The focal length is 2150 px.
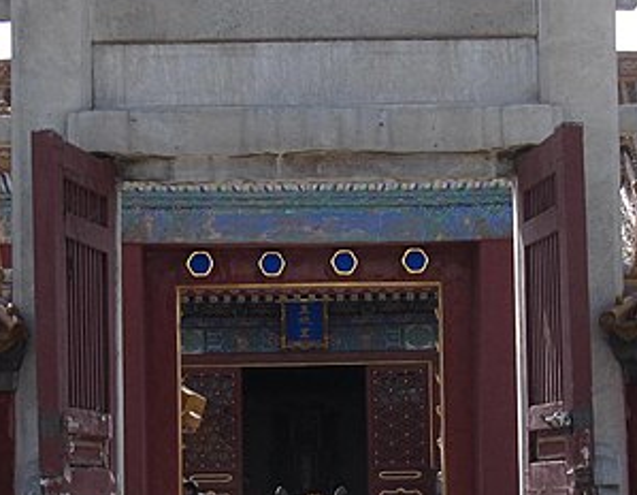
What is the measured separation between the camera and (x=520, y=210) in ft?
35.4

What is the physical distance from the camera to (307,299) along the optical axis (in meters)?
19.6

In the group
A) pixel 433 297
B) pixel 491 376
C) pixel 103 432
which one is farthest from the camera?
pixel 433 297

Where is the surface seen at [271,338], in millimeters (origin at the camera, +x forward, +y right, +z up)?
(19834, -432, -835)

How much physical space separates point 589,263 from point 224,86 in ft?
6.48

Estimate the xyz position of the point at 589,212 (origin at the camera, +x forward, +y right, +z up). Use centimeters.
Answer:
(1053, 132, 17)

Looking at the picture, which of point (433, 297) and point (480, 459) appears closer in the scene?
point (480, 459)

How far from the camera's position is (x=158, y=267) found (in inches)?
524

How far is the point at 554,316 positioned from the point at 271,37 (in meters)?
1.97

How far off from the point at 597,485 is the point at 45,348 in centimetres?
257

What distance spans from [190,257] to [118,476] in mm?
2962

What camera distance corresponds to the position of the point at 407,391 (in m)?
20.9

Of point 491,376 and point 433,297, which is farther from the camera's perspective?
point 433,297

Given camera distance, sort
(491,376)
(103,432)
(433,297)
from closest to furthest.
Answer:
(103,432)
(491,376)
(433,297)

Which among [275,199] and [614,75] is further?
[275,199]

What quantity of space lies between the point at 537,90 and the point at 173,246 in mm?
3390

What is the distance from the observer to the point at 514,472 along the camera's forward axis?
41.4 ft

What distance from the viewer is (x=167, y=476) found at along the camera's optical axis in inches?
514

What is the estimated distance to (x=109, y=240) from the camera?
1063 cm

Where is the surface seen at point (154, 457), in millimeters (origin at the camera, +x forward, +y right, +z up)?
(13067, -998, -1276)

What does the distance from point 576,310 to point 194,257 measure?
4.16 metres

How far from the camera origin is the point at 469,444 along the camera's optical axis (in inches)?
507

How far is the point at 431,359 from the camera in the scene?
799 inches
